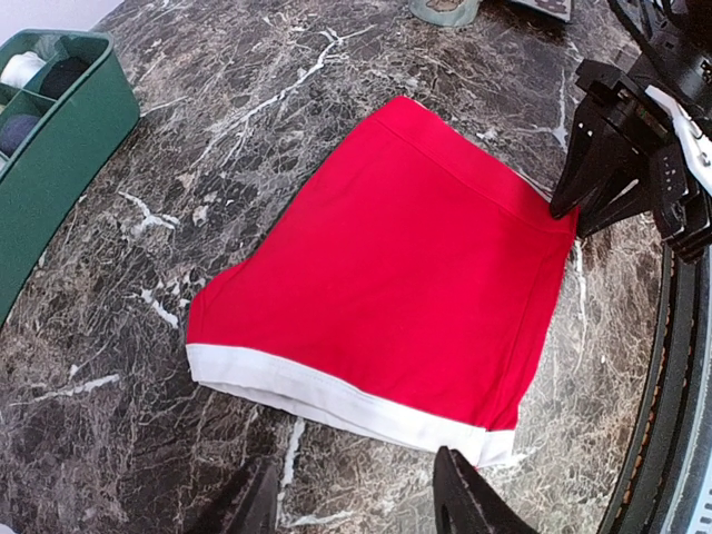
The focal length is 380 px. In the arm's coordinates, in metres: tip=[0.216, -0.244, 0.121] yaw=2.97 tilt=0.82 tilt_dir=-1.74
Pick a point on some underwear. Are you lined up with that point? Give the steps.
Underwear: at (386, 316)
Going straight down, the gripper lands at: (356, 446)
Gap right in the picture ≈ 0.019 m
Gap up in the picture ≈ 0.071 m
Picture right, in the arm's axes = (cos(yaw), sin(yaw)) = (cos(2.97), sin(2.97)) = (-0.985, 0.171)
Picture up, in the arm's axes = (-sin(yaw), cos(yaw)) = (-0.171, -0.985)
Move = gap right × picture right + gap up × picture up = 0.019 × (-0.985, 0.171) + 0.071 × (-0.171, -0.985) = (-0.031, -0.067) m
New position = tip + move = (0.216, -0.244) + (-0.031, -0.067) = (0.185, -0.311) m
Distance to move = √((-0.031)² + (-0.067)²) = 0.074 m
Lined up (within 0.02 m)? 0.074 ≥ 0.02, so no
